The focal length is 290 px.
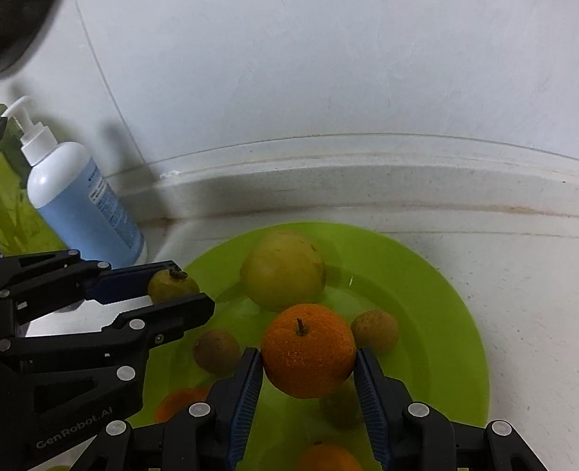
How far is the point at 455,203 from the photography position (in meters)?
0.224

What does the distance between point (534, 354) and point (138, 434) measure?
0.727 ft

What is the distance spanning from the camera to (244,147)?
230mm

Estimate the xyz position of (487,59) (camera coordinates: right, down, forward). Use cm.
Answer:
(13.3, -13.1, 14.1)

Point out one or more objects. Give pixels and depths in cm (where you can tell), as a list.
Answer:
- yellow-green apple [283, 268]: 15.6 cm
- green bottle [8, 217]
- tomato [170, 283]: 14.2 cm

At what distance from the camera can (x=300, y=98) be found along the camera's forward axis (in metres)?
0.194

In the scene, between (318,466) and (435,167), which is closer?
(318,466)

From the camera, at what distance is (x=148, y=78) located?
18.3 centimetres

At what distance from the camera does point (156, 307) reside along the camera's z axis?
0.400 feet

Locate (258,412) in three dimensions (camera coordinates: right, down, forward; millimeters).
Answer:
(-19, 99, 142)

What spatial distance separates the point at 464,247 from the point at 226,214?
0.211 meters

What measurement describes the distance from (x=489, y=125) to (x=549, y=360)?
7.15 inches

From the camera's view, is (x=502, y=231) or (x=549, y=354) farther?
(x=502, y=231)

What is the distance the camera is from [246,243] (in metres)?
0.211

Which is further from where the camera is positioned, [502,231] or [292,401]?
[502,231]

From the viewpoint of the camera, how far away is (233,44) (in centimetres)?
16.5

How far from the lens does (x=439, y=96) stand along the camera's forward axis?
174 mm

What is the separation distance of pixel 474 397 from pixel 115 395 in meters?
0.163
